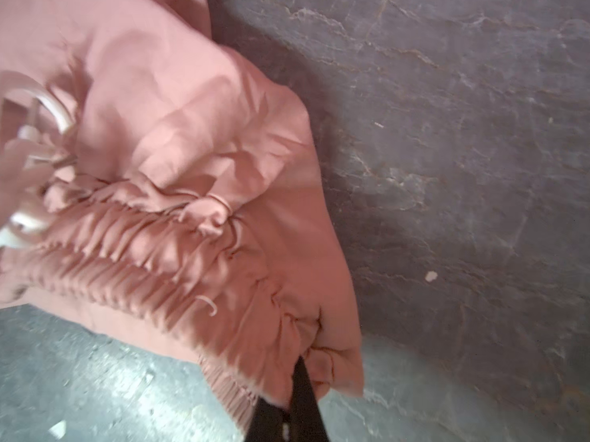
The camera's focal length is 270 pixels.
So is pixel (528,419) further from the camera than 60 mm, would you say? yes
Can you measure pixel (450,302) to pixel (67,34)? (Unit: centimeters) 24.6
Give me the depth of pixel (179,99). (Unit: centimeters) 10.6
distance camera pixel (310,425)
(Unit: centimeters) 6.5
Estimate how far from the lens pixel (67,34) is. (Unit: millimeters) 122
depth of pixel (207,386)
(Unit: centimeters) 15.9
